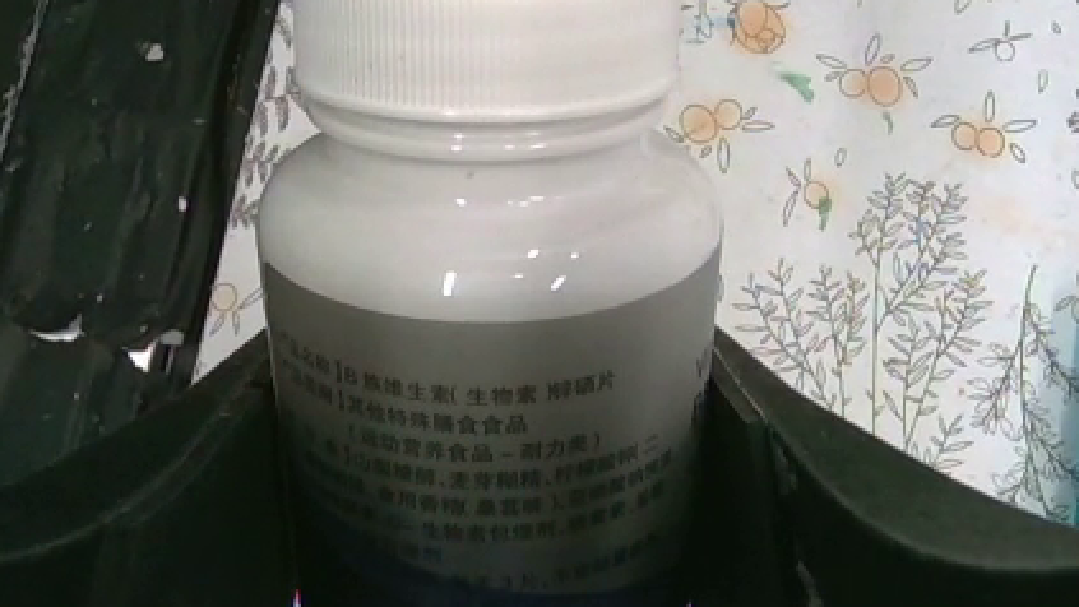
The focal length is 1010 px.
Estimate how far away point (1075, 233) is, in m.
0.30
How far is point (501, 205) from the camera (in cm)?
9.1
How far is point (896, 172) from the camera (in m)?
0.31
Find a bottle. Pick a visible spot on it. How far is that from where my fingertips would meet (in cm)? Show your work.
Where the fingertips would meet: pixel (496, 336), depth: about 14.9 cm
Bottle: pixel (491, 246), depth: about 9.0 cm
Forward = object depth - fingertip depth = 9.0 - 14.9 = -5.9 cm
Right of the fingertips: about 0.0 cm
Down from the fingertips: about -1.6 cm
Distance = sqrt(forward^2 + right^2 + down^2) = sqrt((-5.9)^2 + 0.0^2 + (-1.6)^2) = 6.1 cm
